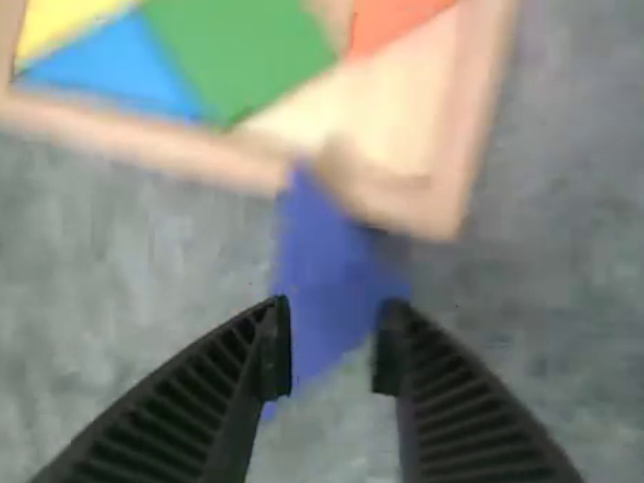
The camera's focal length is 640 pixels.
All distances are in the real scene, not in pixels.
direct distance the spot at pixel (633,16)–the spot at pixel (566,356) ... 9.0 cm.
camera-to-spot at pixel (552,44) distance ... 16.5 cm.
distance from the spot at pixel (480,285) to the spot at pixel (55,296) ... 11.2 cm.
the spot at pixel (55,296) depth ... 17.0 cm.
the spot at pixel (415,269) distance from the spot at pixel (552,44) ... 6.8 cm.
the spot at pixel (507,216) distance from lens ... 16.9 cm.
